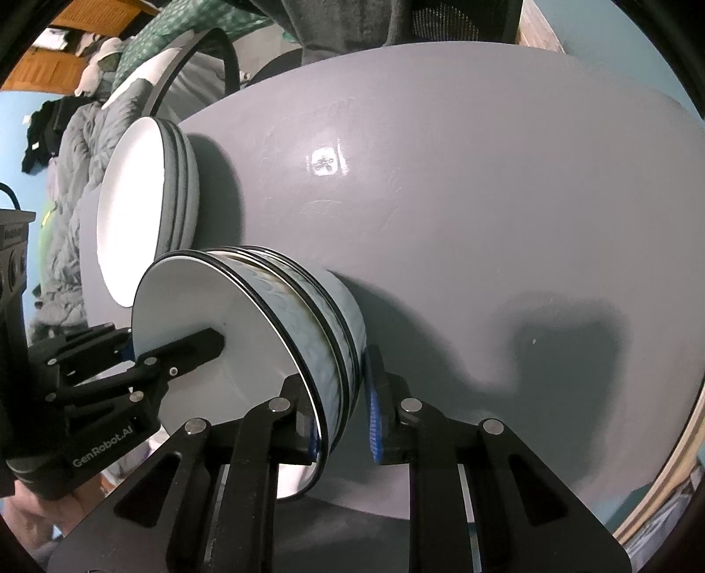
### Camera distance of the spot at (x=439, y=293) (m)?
0.145 meters

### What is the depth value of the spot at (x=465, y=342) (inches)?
5.6 inches

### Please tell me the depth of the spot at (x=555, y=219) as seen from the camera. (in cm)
11.3 centimeters

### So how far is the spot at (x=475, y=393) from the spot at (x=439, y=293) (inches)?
2.7 inches

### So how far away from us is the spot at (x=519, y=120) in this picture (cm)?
11.0 centimeters

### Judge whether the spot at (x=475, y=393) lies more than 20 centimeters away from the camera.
no

